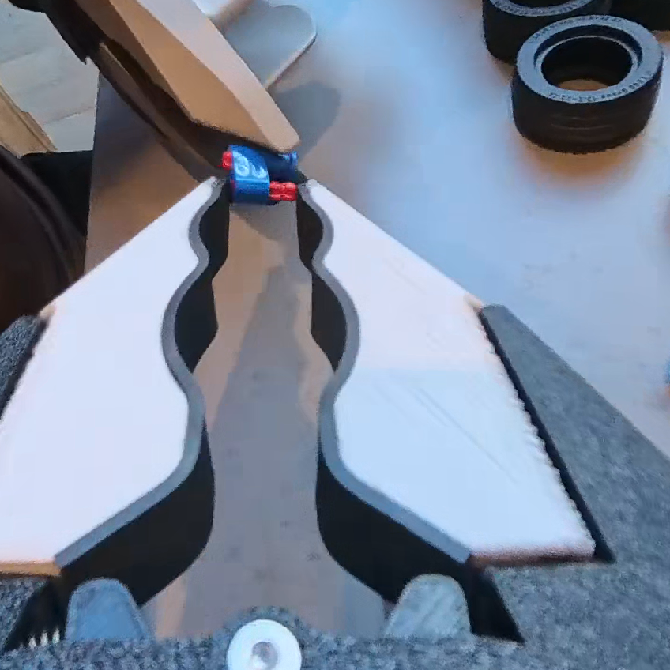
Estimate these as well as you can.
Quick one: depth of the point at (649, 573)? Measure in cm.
Around 6.9cm.
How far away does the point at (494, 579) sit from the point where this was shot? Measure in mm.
Around 68mm.
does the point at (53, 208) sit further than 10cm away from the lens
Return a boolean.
True
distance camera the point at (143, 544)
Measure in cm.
Around 6.9cm.
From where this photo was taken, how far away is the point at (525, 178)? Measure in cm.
Around 21.2cm.
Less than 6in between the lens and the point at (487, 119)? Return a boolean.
False
